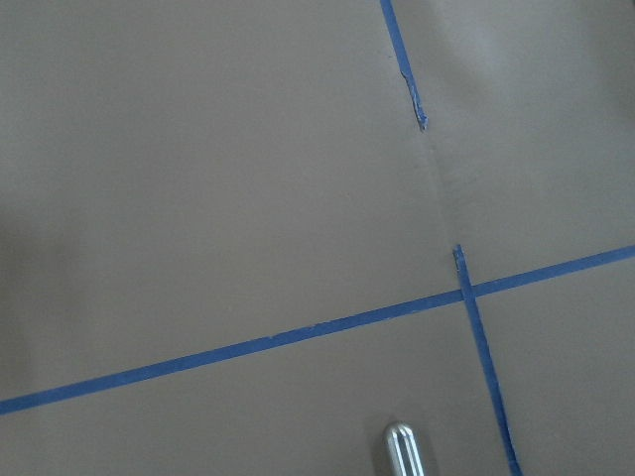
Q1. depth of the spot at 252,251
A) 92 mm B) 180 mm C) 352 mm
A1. C) 352 mm

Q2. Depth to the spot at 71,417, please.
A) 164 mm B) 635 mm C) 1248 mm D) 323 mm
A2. D) 323 mm

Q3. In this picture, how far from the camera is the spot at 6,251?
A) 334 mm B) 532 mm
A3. A) 334 mm

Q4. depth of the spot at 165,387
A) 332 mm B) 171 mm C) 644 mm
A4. A) 332 mm

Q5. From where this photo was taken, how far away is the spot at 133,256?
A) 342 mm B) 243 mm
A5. A) 342 mm

